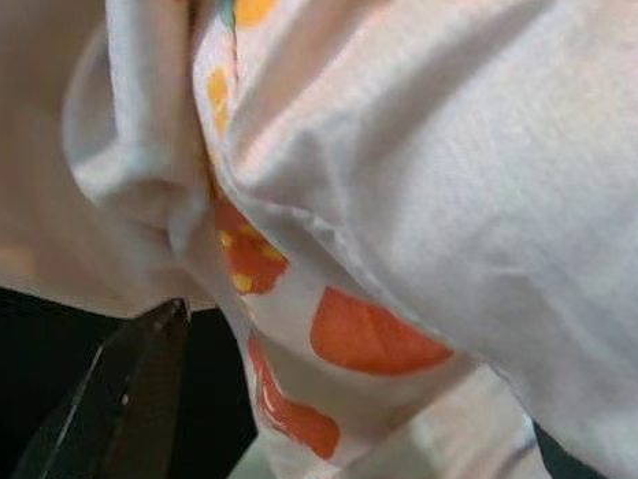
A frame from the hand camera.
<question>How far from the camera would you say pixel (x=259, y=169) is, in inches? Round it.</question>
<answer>Roughly 3 inches from the viewpoint.</answer>
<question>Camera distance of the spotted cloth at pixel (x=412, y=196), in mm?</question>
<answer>Looks like 63 millimeters.</answer>
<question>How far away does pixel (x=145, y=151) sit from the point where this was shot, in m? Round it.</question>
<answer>0.08 meters.</answer>
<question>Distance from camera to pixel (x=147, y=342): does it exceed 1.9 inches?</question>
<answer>yes</answer>
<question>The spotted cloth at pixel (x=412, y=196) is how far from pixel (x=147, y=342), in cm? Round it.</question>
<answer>Estimated: 5 centimeters.</answer>
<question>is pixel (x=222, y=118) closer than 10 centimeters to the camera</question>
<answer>yes</answer>
